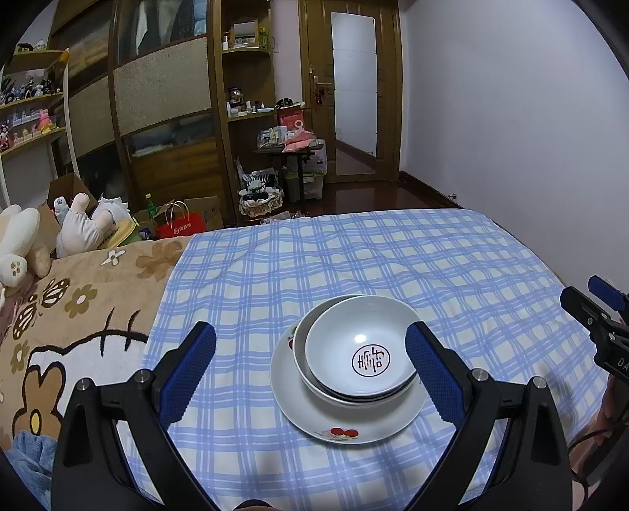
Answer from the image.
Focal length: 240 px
what is distance of the spot at pixel (427, 129) to the camera
Roughly is fine.

about 5 ft

which of the white plate @ (346, 416) and the blue-checked bed @ (354, 267) does the camera see from farther away

the blue-checked bed

Between the spot at pixel (370, 53) and the spot at pixel (370, 176), what's closest to the camera?

the spot at pixel (370, 53)

Depth order question: does the spot at pixel (106, 243) come after the spot at pixel (251, 189) going away from the camera? Return a boolean.

false

